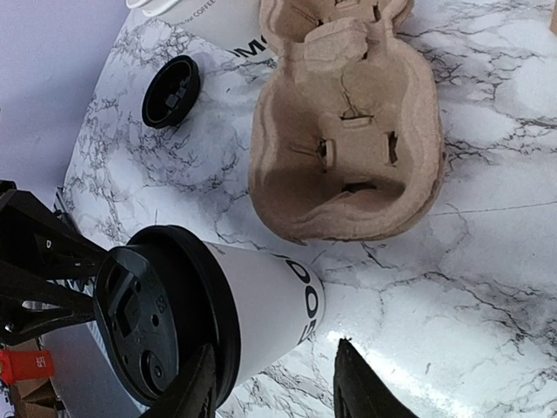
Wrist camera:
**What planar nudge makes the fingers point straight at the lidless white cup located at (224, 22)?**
Left 3.5 cm and up 12.6 cm

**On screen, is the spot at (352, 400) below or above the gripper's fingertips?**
Below

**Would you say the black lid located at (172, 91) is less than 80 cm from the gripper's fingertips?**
Yep

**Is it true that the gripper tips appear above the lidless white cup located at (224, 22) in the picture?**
Nope

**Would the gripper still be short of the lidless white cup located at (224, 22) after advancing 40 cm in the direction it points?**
Nope

